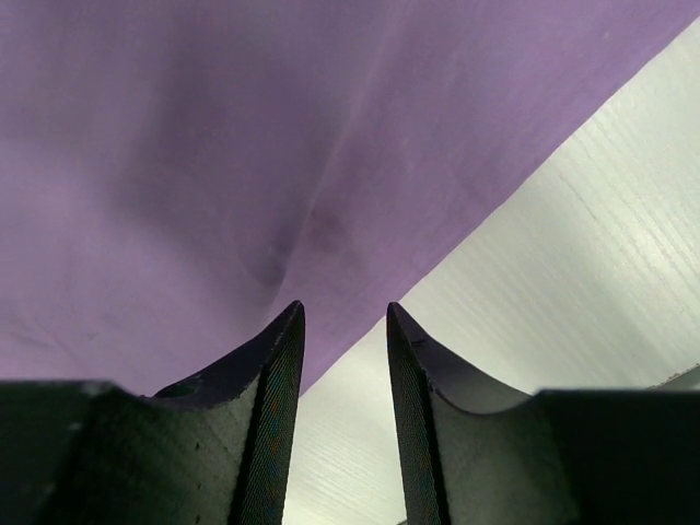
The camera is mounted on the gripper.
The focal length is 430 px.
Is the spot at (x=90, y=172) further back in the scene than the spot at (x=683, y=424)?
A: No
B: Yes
B
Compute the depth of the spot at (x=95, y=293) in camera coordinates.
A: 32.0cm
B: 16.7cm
B
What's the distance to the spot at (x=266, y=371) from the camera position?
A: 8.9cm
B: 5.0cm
A
